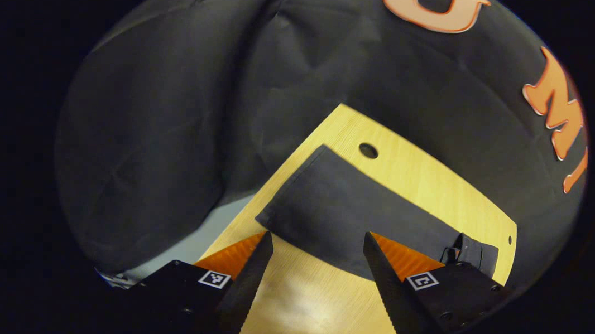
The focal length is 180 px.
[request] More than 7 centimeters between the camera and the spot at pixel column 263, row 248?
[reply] Yes
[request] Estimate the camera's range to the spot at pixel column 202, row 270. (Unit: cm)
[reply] 8 centimeters
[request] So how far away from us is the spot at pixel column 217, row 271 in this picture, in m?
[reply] 0.08 meters
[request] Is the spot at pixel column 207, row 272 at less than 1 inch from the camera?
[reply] No
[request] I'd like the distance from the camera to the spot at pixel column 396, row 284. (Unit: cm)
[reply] 6 centimeters
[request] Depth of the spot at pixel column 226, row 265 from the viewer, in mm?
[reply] 93 millimeters
